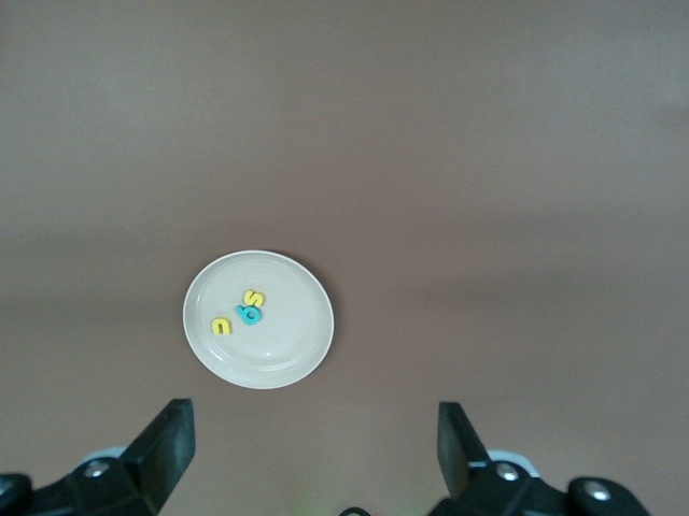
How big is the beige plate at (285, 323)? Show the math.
Physical size ≈ 19.7 cm
Edge pixels: (183, 319), (333, 319)
Size in the image = 333 - 183 = 150 px
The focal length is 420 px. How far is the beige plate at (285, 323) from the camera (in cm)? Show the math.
Depth = focal length * physical size / size in the image = 420 * 19.7 / 150 = 55.2 cm
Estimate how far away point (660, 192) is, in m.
0.522
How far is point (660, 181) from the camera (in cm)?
51.8
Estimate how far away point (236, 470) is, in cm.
64.0
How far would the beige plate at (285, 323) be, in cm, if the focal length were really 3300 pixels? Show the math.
Depth = focal length * physical size / size in the image = 3300 * 19.7 / 150 = 433.4 cm
